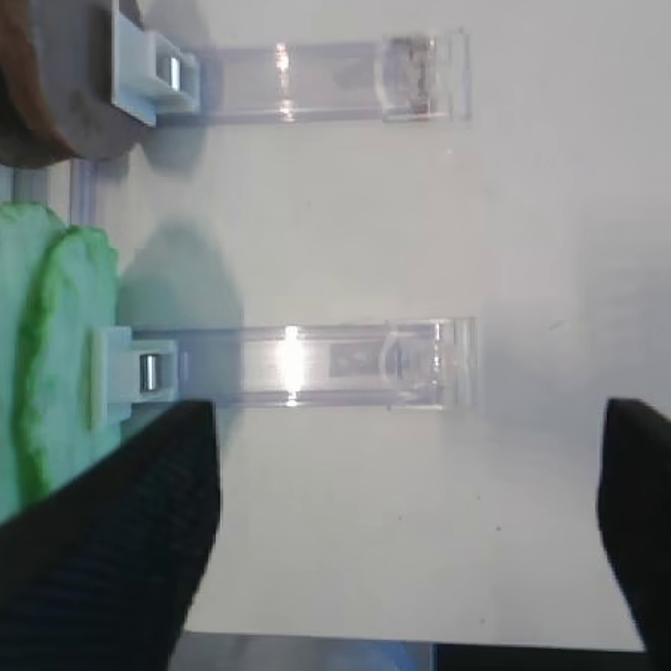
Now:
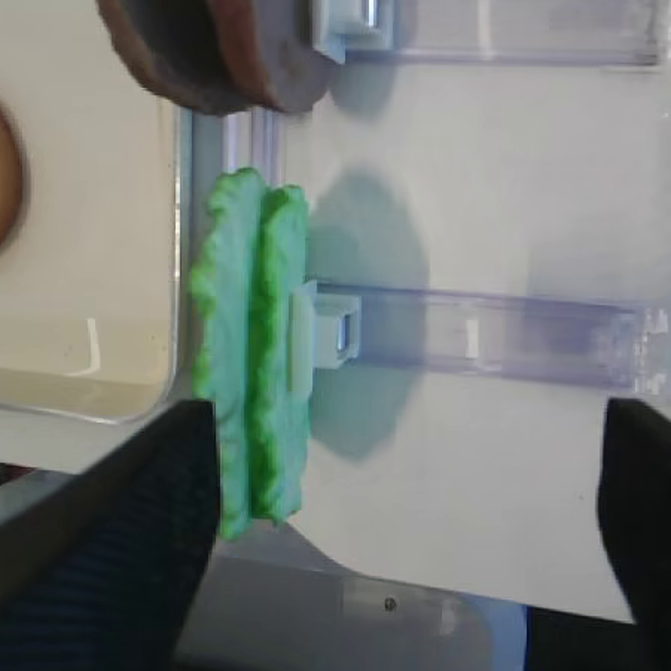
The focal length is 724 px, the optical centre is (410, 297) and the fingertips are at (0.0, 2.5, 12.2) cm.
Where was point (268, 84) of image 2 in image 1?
[54, 125]
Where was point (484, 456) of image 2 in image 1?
[304, 487]
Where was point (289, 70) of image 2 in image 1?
[82, 118]
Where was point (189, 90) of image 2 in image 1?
out of view
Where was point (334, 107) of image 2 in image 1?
[149, 167]
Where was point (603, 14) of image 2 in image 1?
[380, 73]
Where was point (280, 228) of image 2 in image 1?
[68, 257]
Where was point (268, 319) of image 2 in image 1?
[38, 329]
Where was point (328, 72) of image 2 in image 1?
[135, 130]
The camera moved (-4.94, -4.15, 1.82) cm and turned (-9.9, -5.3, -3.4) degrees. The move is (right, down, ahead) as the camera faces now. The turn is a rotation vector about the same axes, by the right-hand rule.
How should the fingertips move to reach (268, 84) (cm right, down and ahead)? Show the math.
Match in image 1: (54, 125)
Lens distortion: small
With the camera's turn undone = (54, 125) rotated by (9.9, 5.3, 3.4) degrees = (130, -24)
Disparity in x = 130 - 268 = -138 px
Pixels from centre = 130 - 410 = -280 px
Depth = (focal length * move right - pixels from centre * move ahead) / disparity = (724 * (-4.94) - (-280) * 1.82) / (-138) = (-3576.56 - (-509.6)) / (-138) = -3066.96 / (-138) = 22.2 cm
Right of the camera = (x - centre x) * depth / focal length = (268 - 410) * 22.2 / 724 = -4.4 cm
Down from the camera = (y - centre y) * depth / focal length = (84 - 297) * 22.2 / 724 = -6.5 cm
From the fingertips = (right, down, depth) - fingertips = (-4.4, -6.5, 22.2) - (0.0, 2.5, 12.2) = (-4.4, -9.0, 10.0) cm
Between the fingers? no
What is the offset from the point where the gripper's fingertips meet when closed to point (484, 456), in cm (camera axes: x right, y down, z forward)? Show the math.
Match in image 1: (304, 487)
Lens distortion: small
With the camera's turn undone = (304, 487) rotated by (9.9, 5.3, 3.4) degrees = (367, 352)
Disparity in x = 367 - 484 = -117 px
Pixels from centre = 367 - 410 = -43 px
Depth = (focal length * move right - pixels from centre * move ahead) / disparity = (724 * (-4.94) - (-43) * 1.82) / (-117) = (-3576.56 - (-78.26)) / (-117) = -3498.3 / (-117) = 29.9 cm
Right of the camera = (x - centre x) * depth / focal length = (484 - 410) * 29.9 / 724 = 3.1 cm
Down from the camera = (y - centre y) * depth / focal length = (456 - 297) * 29.9 / 724 = 6.6 cm
From the fingertips = (right, down, depth) - fingertips = (3.1, 6.6, 29.9) - (0.0, 2.5, 12.2) = (3.1, 4.1, 17.7) cm
Between the fingers? no
